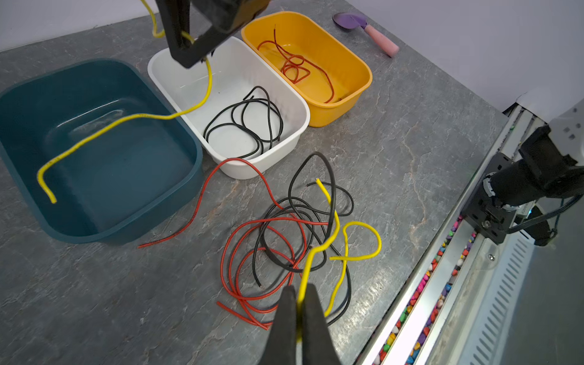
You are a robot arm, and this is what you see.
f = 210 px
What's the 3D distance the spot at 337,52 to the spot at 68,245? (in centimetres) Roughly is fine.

51

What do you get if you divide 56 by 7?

You get 8.

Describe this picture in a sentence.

Robot grippers are handling yellow cord over a grey surface, with a tangle of colored cords and three open containers nearby.

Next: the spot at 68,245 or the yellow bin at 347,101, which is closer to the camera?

spot at 68,245

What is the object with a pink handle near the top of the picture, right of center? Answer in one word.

Scoop

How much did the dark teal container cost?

The photo doesn't show what it cost, so I can't tell.

